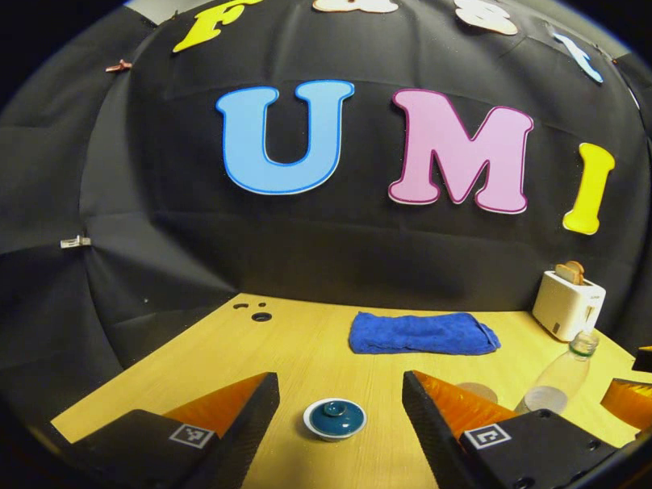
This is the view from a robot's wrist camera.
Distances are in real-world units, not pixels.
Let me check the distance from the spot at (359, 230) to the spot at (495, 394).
The straight-line distance between the spot at (359, 230) and the spot at (495, 394) is 19.4 inches.
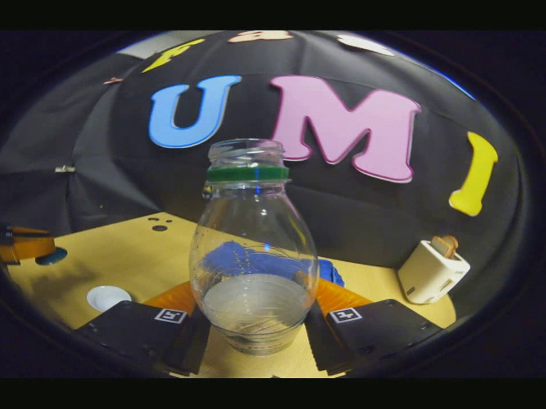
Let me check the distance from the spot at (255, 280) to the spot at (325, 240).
The straight-line distance between the spot at (255, 280) and the spot at (325, 240) is 17.0 inches.
